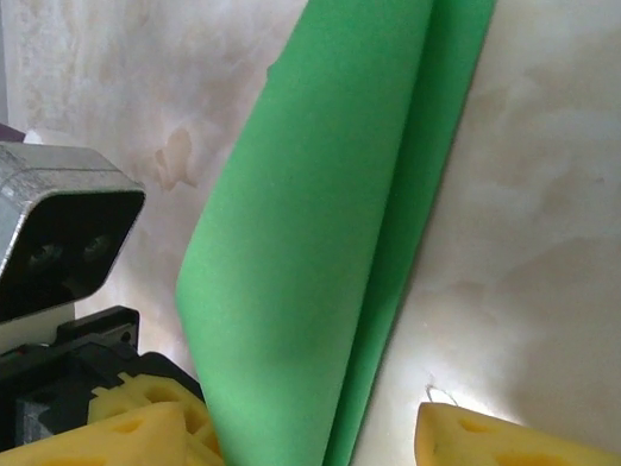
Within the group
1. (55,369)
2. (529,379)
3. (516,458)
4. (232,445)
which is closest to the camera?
(516,458)

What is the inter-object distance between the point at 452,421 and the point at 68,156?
0.115 metres

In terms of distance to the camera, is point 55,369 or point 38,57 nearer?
point 55,369

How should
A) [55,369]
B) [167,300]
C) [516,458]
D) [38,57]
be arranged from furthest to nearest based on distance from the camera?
1. [38,57]
2. [167,300]
3. [55,369]
4. [516,458]

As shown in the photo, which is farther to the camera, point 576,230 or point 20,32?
point 20,32

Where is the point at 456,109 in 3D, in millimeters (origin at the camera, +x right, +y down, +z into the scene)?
(31, -26, 102)

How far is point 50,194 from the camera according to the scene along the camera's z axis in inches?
4.22

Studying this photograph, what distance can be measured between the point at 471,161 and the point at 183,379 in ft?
0.371

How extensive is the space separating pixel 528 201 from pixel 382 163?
29 mm

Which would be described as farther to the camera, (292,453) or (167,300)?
(167,300)

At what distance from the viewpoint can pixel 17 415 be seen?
125 mm

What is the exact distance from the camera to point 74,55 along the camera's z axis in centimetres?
33.5

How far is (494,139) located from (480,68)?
0.050 feet

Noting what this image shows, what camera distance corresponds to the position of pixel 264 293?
0.098 metres

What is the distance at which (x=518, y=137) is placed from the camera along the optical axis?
3.66 inches

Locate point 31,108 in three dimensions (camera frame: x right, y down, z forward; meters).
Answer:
(-0.286, -0.128, 0.473)

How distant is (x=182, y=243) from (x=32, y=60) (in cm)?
36.4

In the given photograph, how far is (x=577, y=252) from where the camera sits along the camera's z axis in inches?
3.36

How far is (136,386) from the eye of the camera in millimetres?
139

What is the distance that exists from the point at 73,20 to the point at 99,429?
0.343 m

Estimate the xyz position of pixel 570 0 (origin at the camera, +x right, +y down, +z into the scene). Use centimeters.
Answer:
(4.6, -4.1, 8.5)

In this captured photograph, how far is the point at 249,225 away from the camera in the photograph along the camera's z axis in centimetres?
9.6

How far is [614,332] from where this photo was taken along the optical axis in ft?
0.266
